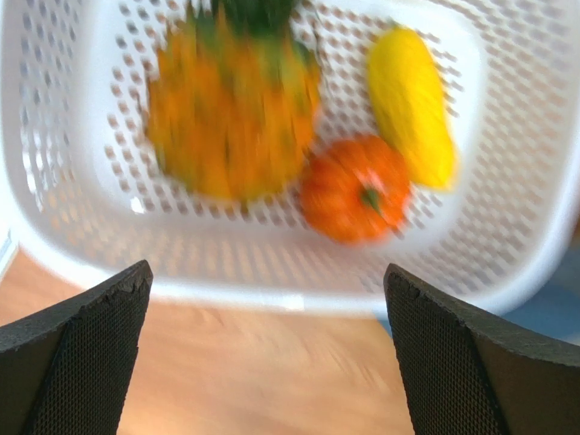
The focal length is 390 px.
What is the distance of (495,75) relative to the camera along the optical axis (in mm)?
326

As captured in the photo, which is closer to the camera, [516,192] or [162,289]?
[162,289]

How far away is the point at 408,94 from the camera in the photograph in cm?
27.1

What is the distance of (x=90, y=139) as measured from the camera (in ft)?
0.859

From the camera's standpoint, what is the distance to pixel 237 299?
0.223 m

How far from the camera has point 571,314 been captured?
279mm

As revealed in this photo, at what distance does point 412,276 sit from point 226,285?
12.3 centimetres

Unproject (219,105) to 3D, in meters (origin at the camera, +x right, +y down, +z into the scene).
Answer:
(-0.036, -0.057, 0.197)

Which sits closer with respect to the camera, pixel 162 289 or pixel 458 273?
pixel 162 289

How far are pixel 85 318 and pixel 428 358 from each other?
0.090m

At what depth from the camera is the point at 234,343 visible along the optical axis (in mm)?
310

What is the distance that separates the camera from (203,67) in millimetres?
195

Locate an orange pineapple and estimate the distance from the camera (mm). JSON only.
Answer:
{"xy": [231, 99], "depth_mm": 197}

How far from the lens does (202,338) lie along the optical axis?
303 mm

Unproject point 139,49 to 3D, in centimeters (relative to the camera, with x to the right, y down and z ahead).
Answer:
(-10.3, -11.5, 26.3)

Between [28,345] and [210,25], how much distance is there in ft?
0.570

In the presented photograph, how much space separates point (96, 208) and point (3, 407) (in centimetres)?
21.5
